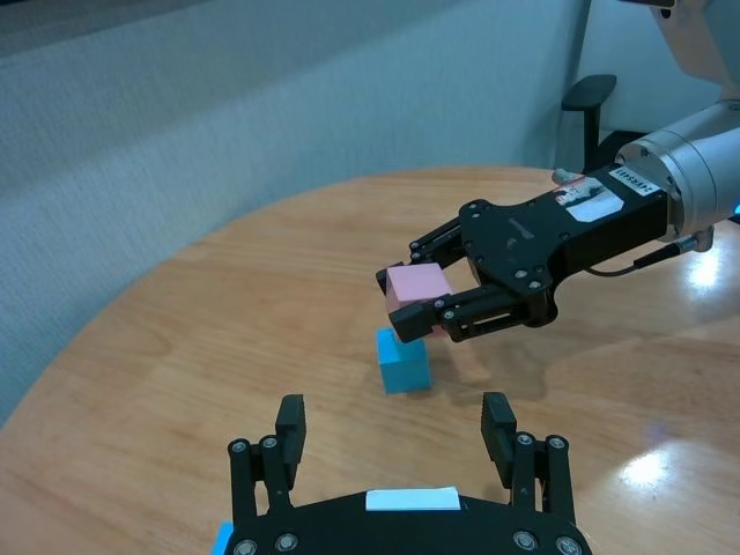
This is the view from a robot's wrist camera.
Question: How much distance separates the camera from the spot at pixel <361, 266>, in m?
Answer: 0.408 m.

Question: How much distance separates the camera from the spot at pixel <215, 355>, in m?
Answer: 0.350 m.

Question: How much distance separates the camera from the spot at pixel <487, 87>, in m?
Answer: 0.904 m.

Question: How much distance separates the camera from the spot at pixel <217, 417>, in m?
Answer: 0.303 m.

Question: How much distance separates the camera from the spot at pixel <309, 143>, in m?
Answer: 0.587 m.

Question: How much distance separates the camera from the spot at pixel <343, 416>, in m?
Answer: 0.286 m.

